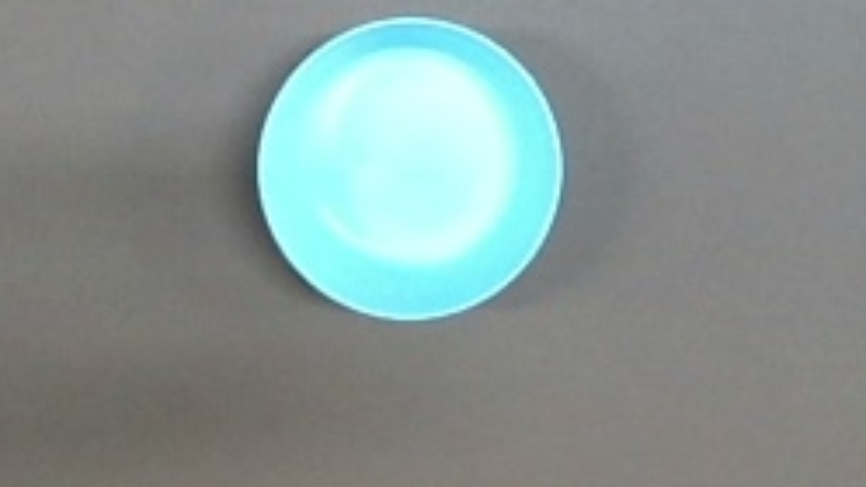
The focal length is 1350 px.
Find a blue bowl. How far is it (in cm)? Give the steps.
Position in the image: (405, 154)
Endpoints: (259, 168), (561, 168)
Apparent span = 561 − 259 = 302 px
Actual span ≈ 12.4 cm
Distance from the camera = focal length × actual span ÷ apparent span = 1350 × 12.4 ÷ 302 = 55.4 cm
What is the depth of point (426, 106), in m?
0.56
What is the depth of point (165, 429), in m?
0.59
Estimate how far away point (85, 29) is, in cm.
56.1
